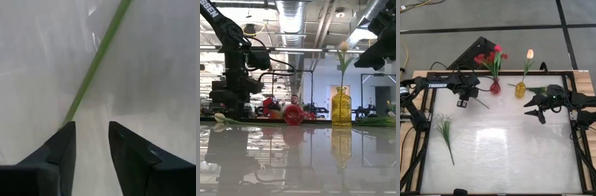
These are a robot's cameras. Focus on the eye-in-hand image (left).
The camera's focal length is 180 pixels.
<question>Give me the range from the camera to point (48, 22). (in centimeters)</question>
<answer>11 cm</answer>
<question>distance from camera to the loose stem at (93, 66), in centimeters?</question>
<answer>12 cm</answer>
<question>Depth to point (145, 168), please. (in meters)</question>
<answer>0.06 m</answer>
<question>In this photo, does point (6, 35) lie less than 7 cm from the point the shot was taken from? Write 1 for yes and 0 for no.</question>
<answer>0</answer>
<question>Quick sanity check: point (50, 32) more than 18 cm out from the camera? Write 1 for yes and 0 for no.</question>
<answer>0</answer>
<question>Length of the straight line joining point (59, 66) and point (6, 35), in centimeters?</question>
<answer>4 cm</answer>
